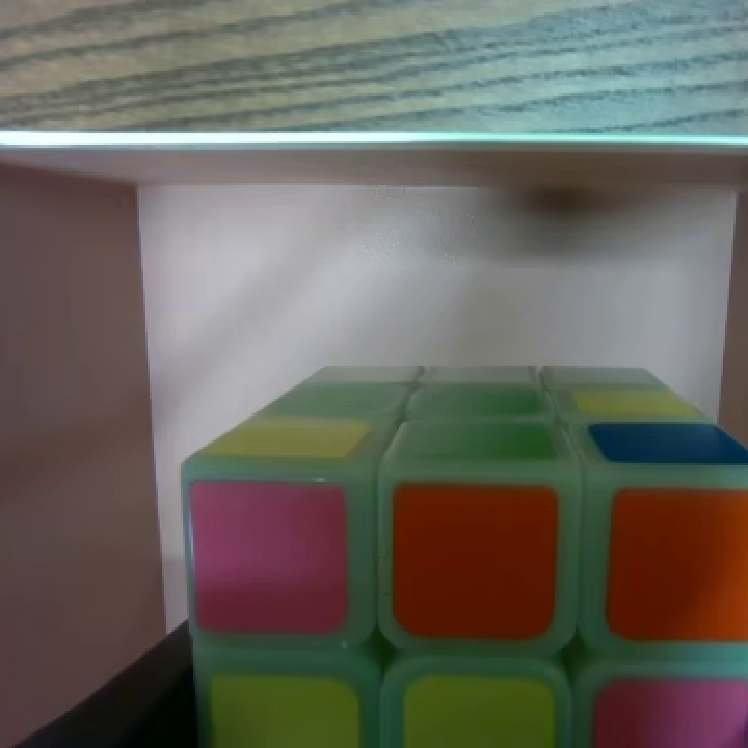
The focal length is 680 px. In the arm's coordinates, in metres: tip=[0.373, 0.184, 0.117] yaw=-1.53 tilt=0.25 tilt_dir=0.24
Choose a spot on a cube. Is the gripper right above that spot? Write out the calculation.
Cube: at (481, 476)
Spot straight below the gripper: (493, 410)
Gap right in the picture: about 0.003 m
Gap up in the picture: about 0.031 m (measured parallel to the ground, though from here the point appears below the landing spot)
Picture right, in the arm's axes = (cos(yaw), sin(yaw)) = (cos(-1.53), sin(-1.53)) = (0.041, -0.999)
Picture up, in the arm's axes = (-sin(yaw), cos(yaw)) = (0.999, 0.041)
Move = gap right * picture right + gap up * picture up = 0.003 * (0.041, -0.999) + 0.031 * (0.999, 0.041) = (0.031, -0.002) m
Target = tip + move = (0.373, 0.184) + (0.031, -0.002) = (0.404, 0.182) m
Length of the move = sqrt(0.031^2 + (-0.002)^2) = 0.031 m
Lined up (within 0.02 m)? 0.031 >= 0.02, so no
